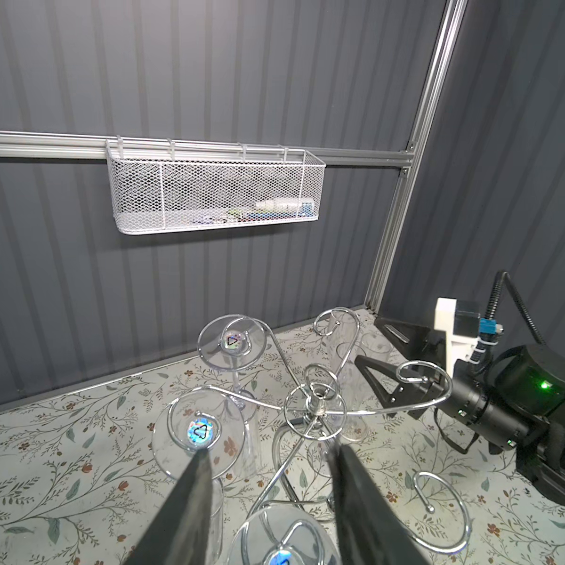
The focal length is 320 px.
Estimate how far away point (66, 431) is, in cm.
59.3
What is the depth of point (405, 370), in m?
0.384
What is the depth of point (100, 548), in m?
0.452
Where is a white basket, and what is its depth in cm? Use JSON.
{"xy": [182, 185], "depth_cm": 51.0}
